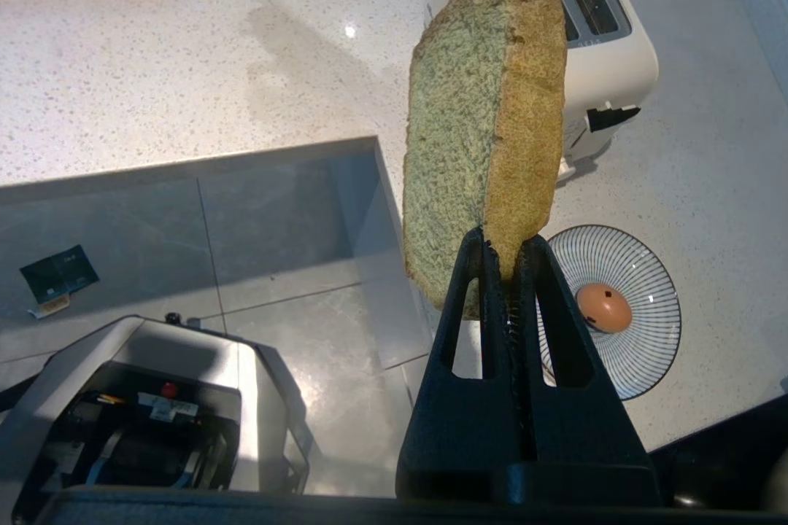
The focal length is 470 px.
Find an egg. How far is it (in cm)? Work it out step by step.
Pixel: (603, 307)
Opposite edges: (593, 284), (617, 332)
Size in pixels = √((617 − 593)² + (332 − 284)²) = 54 px
Real size ≈ 5.3 cm
Distance = focal length × real size ÷ size in pixels = 470 × 5.3 ÷ 54 = 46.1 cm
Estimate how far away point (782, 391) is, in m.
0.552
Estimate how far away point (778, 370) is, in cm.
55.8
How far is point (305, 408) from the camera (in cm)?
120.6
